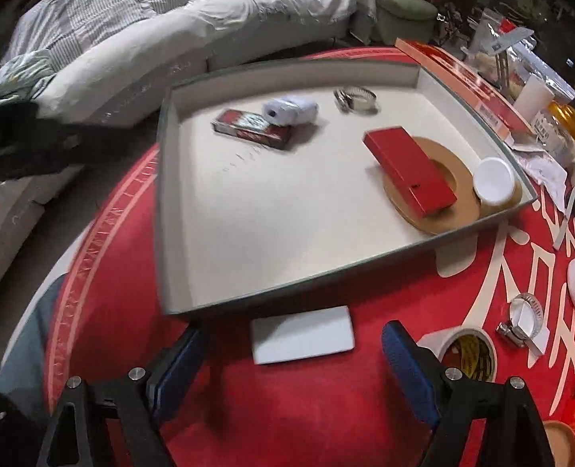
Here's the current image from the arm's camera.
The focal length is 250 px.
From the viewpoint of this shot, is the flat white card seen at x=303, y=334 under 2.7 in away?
No
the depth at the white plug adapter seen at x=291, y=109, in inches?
6.4 in
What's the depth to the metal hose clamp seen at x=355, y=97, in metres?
0.211 m
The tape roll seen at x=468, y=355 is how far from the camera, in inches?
4.0 in
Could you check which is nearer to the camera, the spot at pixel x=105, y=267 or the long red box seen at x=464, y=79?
The spot at pixel x=105, y=267
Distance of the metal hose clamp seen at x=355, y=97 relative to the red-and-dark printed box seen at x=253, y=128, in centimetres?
11.3 cm
